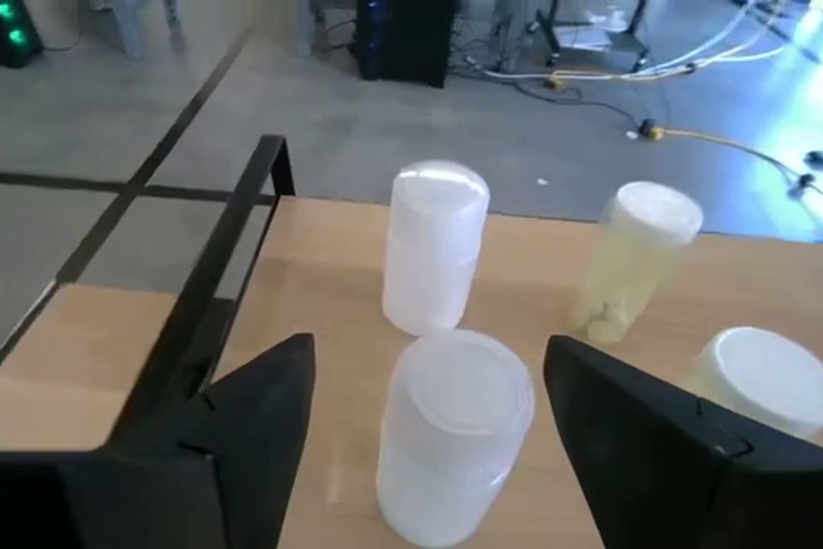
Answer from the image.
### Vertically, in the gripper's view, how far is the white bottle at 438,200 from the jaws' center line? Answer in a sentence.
Shift 2.5 centimetres up to line up.

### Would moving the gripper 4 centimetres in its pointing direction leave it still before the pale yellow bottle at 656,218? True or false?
true

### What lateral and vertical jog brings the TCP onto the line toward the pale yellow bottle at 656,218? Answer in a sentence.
Shift it 7.7 centimetres right and 2.0 centimetres up.

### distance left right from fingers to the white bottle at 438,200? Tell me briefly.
Maybe 0.7 centimetres right.

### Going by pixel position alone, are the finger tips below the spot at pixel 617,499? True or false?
False.

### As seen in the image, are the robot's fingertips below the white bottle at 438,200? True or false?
True.

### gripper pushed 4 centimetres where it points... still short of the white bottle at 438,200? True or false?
true

